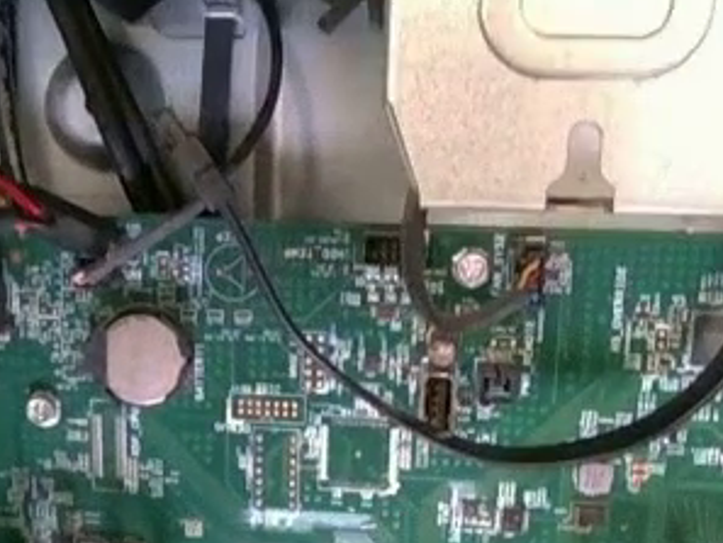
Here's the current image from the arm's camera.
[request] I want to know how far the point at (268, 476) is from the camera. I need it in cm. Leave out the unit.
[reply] 21.6
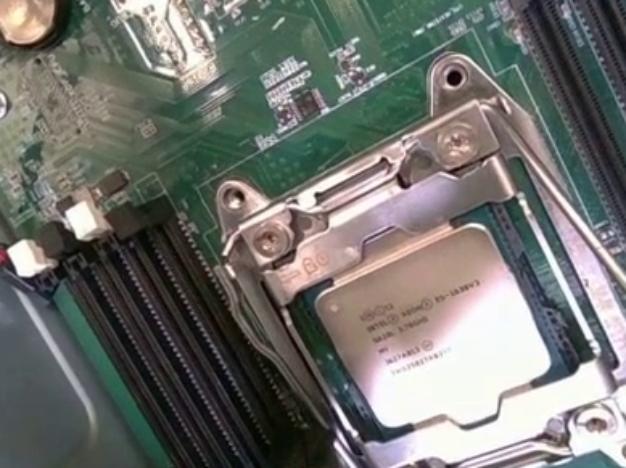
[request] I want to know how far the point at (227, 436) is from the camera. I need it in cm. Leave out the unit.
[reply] 17.0
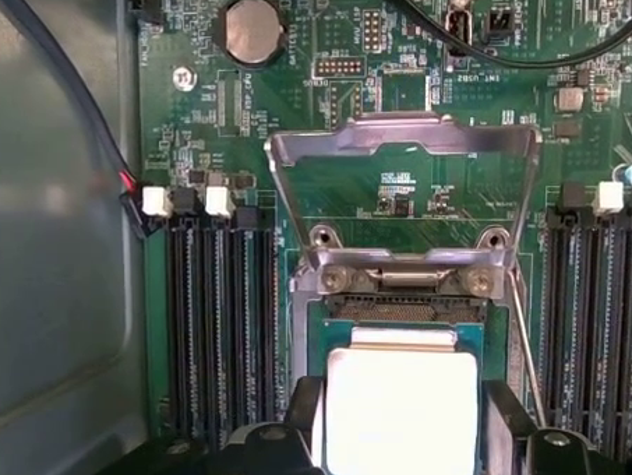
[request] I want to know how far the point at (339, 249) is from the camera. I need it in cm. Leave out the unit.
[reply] 17.7
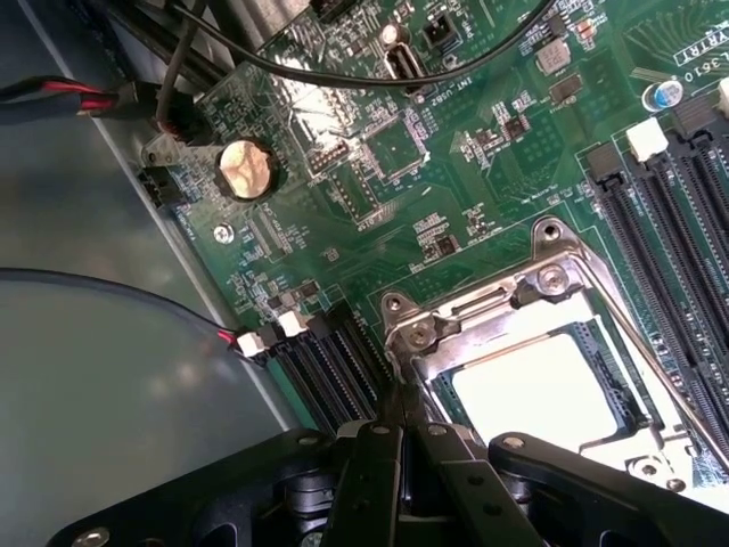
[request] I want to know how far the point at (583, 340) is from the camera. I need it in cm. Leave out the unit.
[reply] 13.9
